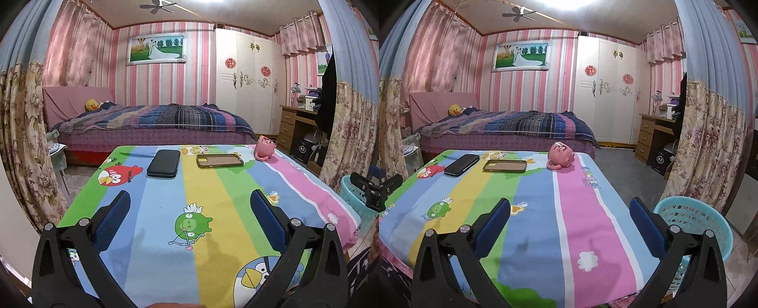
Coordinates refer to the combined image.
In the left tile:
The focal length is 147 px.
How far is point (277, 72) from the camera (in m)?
2.31
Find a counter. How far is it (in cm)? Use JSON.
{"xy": [165, 236], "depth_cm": 20.5}
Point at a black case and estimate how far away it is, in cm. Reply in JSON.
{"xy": [163, 163], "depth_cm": 42.4}
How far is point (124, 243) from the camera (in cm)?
18.0
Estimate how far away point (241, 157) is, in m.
0.51
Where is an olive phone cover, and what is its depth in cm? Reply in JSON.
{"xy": [219, 160], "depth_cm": 47.2}
